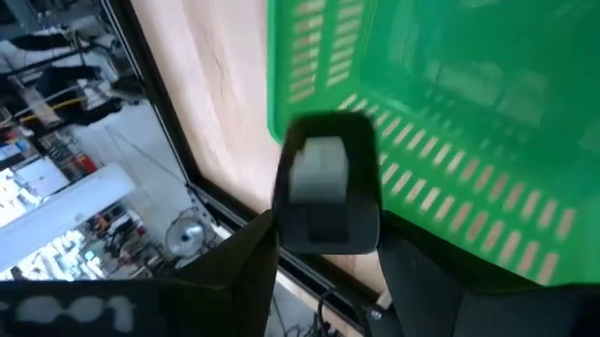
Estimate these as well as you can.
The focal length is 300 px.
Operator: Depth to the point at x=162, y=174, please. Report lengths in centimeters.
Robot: 317.3
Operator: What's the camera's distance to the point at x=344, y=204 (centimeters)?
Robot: 9.0
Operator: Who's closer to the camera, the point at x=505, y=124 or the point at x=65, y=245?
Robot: point at x=505, y=124
